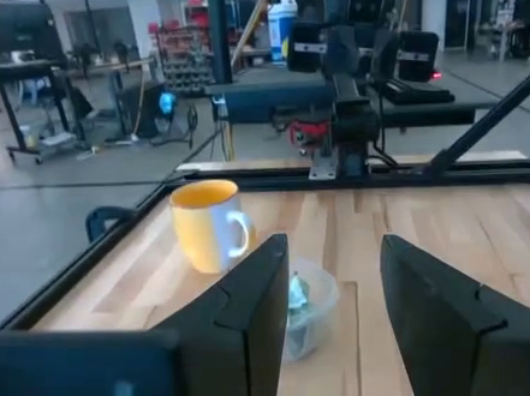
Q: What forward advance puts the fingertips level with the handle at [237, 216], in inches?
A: 13 inches
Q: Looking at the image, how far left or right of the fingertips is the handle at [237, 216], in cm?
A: left: 9 centimetres
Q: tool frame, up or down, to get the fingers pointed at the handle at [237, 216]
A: down
